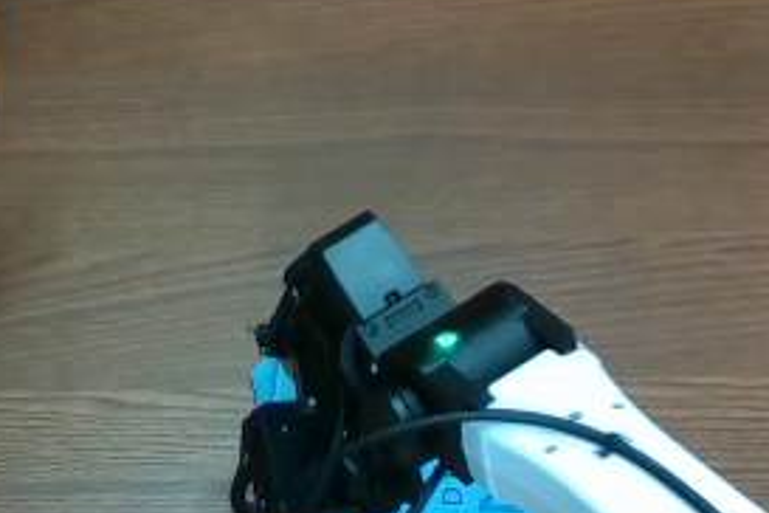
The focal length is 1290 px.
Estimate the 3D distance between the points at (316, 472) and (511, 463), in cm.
18.7
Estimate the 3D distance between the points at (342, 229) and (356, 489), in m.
0.152
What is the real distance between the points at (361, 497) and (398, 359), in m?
0.158
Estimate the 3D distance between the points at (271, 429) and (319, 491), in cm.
4.4
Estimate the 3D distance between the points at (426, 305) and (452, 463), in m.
0.088
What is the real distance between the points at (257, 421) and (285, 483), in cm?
4.0
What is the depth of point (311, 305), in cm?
67.2
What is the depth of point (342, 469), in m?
0.706
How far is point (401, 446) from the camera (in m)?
0.597
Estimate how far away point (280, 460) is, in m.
0.719
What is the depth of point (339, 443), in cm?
69.9
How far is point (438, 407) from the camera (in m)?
0.573
